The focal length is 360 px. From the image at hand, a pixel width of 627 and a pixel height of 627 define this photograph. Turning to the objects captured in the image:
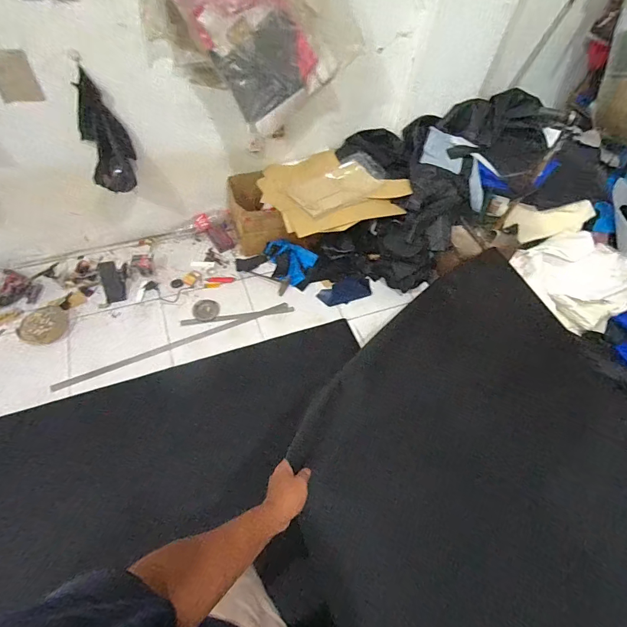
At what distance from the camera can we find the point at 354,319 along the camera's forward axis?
1.708m

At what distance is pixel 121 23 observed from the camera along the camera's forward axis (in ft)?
3.849

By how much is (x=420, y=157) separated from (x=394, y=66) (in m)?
0.415

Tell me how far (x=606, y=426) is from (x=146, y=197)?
7.444 feet

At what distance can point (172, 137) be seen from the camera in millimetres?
1560

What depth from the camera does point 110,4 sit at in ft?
3.739

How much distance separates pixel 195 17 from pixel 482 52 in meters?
1.329

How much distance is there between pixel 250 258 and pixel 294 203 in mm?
362

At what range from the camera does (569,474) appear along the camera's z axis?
1102mm

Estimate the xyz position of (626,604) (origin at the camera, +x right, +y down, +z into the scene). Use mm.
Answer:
(730, 679, 847)

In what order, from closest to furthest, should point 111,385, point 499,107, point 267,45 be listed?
point 267,45 → point 111,385 → point 499,107

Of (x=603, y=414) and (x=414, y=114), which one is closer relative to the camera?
(x=603, y=414)

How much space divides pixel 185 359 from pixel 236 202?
0.775 meters

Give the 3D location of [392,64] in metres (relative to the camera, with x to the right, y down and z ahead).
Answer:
(0.356, -1.116, 1.629)

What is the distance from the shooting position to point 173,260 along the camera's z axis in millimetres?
1914

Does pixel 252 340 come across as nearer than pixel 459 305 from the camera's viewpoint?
Yes

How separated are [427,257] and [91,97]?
60.01 inches

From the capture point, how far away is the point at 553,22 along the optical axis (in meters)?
1.757

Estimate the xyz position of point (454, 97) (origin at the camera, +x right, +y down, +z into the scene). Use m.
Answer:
(0.716, -1.092, 1.838)

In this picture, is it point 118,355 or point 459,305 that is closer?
point 118,355

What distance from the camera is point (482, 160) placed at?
5.774ft

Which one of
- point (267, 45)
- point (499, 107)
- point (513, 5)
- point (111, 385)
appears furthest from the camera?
point (499, 107)

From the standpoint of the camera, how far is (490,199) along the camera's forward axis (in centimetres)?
181.8
